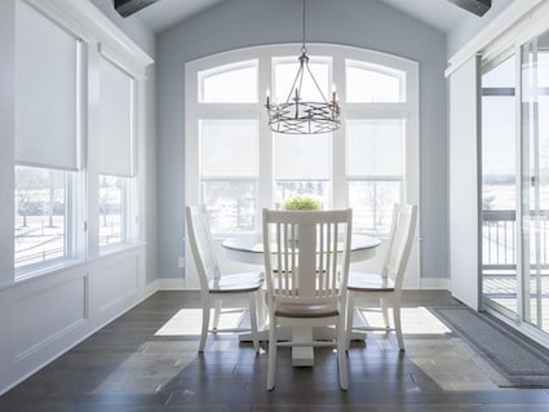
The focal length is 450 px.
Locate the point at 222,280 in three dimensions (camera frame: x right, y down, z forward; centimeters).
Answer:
(-38, 56, 346)

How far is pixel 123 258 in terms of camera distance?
437 cm

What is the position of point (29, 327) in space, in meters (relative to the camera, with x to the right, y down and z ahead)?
(-1.50, 0.74, 2.92)

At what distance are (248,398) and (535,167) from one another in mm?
2616

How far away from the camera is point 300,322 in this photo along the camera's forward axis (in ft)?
8.84

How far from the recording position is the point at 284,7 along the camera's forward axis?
16.9 ft

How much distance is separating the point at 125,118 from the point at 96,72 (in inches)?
30.0

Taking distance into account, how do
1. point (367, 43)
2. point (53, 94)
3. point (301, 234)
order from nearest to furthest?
point (301, 234) < point (53, 94) < point (367, 43)

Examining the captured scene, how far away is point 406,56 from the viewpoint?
5.10 meters

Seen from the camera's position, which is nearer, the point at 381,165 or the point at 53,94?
the point at 53,94

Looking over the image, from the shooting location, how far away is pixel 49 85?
3.16 metres

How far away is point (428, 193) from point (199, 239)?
2.93m

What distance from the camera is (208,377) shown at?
110 inches

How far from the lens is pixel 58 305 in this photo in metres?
3.26

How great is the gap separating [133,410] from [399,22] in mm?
4706

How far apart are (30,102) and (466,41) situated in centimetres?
400

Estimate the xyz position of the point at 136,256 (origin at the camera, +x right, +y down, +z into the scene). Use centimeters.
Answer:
(-139, 50, 469)

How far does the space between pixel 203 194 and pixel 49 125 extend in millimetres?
2328

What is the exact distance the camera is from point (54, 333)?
3.21 metres

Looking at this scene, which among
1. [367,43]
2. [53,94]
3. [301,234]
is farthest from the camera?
[367,43]

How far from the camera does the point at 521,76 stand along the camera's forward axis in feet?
11.3

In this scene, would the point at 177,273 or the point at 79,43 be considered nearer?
the point at 79,43

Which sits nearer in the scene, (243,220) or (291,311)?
(291,311)
